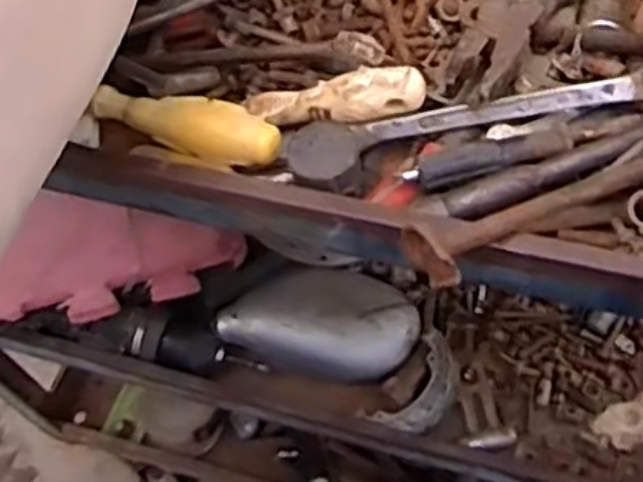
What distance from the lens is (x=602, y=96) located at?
391mm

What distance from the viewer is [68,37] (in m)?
0.307

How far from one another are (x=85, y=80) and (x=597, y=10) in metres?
0.263

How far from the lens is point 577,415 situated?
65.3cm

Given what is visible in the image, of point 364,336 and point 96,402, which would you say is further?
point 96,402

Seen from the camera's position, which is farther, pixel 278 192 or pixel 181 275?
pixel 181 275

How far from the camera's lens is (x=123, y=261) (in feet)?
2.190

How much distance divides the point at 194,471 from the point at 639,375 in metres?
0.500

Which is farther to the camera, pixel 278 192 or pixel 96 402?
pixel 96 402

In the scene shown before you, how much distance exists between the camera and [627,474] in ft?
2.051

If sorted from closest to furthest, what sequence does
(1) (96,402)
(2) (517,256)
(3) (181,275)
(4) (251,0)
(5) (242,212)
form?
(2) (517,256), (5) (242,212), (4) (251,0), (3) (181,275), (1) (96,402)

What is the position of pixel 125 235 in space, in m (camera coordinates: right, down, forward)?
(-0.151, -0.005, 0.679)

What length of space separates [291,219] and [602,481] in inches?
14.21

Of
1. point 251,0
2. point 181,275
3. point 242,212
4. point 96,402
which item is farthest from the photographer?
point 96,402

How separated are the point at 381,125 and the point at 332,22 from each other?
0.309 feet

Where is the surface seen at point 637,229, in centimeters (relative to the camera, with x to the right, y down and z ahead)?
(13.4, -0.5, 36.2)

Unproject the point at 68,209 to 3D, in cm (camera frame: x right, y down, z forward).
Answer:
(-19.8, -2.5, 69.4)

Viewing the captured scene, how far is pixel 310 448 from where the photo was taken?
0.956m

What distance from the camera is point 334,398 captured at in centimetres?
67.0

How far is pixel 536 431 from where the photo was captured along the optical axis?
65.3 centimetres

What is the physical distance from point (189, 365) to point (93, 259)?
109mm

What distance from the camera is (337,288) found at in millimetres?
701

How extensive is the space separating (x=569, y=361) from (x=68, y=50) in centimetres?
48.7
